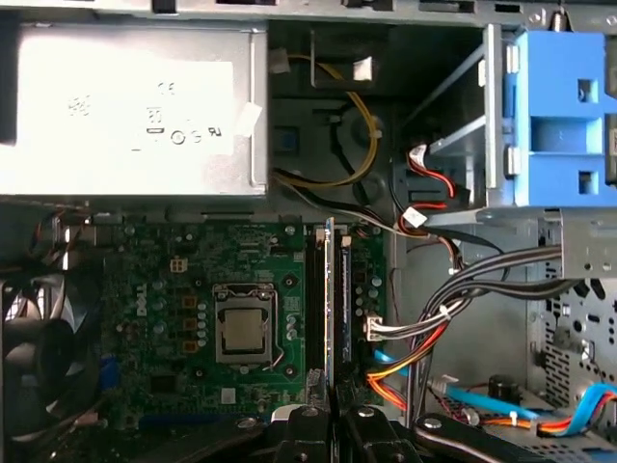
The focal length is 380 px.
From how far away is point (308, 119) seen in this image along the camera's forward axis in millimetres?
333

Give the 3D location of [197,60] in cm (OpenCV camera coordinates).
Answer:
(-5.1, -8.2, 17.7)

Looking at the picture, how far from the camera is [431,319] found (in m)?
0.274

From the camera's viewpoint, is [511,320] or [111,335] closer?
[111,335]

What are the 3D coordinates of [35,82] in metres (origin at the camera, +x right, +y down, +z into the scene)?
(-0.124, -0.070, 0.172)

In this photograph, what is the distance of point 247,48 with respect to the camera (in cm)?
17.8

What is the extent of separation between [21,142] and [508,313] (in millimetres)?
384

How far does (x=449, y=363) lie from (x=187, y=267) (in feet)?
0.821

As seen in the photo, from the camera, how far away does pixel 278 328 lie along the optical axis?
320 mm

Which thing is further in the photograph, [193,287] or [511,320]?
[511,320]

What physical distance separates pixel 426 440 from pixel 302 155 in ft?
0.881

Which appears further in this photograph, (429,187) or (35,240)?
(429,187)

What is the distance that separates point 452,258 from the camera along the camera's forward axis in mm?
295

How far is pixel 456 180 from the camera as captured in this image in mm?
340

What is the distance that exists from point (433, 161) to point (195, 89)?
176 mm

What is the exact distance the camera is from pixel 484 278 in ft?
0.912

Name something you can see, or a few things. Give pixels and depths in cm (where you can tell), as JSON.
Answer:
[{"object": "ram", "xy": [332, 299]}, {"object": "processor socket", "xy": [241, 329], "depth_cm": 31.4}, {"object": "power supply", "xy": [126, 106], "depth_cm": 17.5}]

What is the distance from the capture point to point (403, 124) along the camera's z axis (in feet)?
1.072
